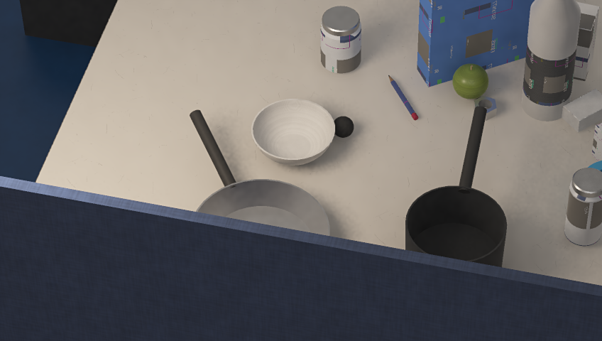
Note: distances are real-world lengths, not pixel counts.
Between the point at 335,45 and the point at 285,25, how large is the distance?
0.591ft

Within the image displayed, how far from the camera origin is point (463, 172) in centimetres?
347.3

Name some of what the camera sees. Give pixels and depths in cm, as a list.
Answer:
- ball (343, 126): 363.8 cm
- nut (487, 104): 370.5 cm

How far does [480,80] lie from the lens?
3.686m

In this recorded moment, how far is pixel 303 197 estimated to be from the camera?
3.523m

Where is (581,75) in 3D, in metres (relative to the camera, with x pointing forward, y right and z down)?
(3.745, 0.516, -0.175)

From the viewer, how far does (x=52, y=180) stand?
11.837 feet

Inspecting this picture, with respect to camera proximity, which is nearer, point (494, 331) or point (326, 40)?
point (494, 331)

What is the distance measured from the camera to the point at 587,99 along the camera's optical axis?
3.677 meters

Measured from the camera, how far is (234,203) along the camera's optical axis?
3.543 meters

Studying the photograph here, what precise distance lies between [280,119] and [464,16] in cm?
38.0

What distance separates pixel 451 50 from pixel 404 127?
0.165m

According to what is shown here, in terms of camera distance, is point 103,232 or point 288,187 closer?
point 103,232

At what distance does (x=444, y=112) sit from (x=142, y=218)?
820 mm

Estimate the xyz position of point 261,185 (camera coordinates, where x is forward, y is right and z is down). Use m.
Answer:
(3.543, -0.069, 0.027)

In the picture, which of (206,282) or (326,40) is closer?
(206,282)

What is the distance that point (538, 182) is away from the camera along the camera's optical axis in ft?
11.769

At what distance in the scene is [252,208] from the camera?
3.551 m
